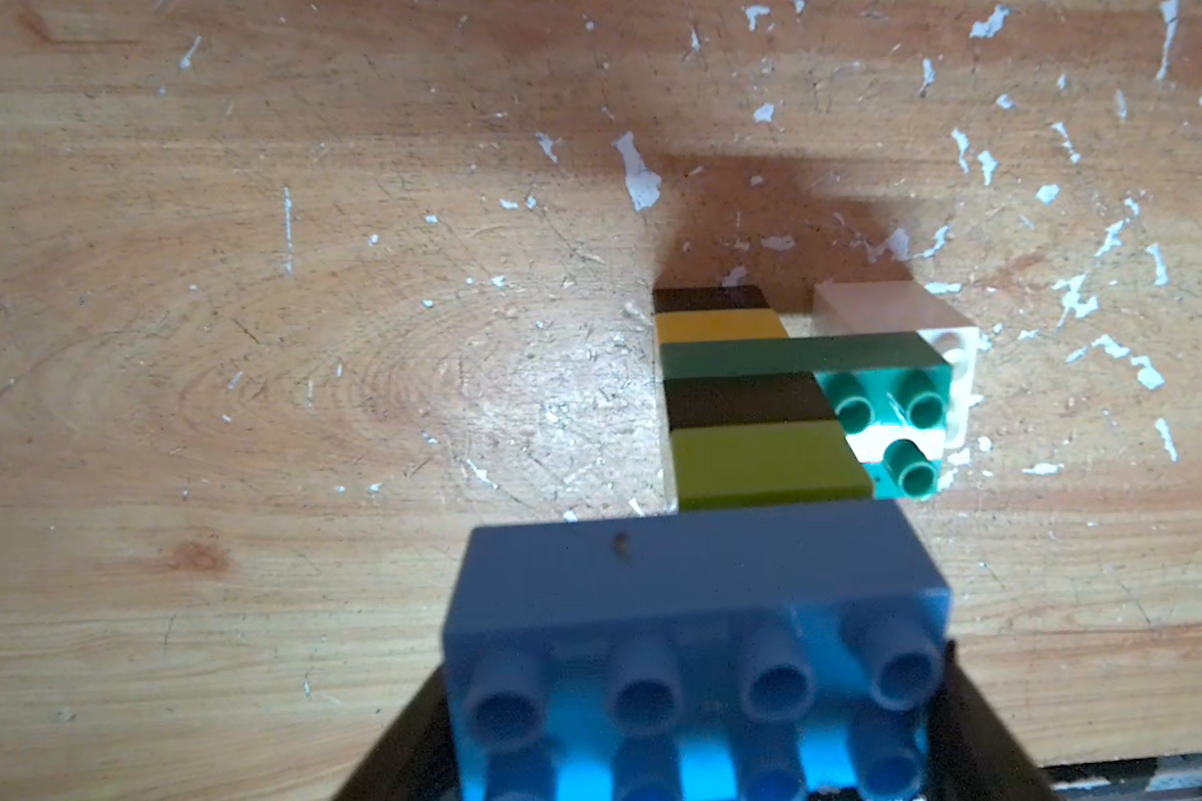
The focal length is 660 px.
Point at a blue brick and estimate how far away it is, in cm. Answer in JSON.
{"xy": [683, 661], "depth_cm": 7.9}
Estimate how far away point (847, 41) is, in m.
0.17
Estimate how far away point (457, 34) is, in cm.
16.2
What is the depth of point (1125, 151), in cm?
19.1
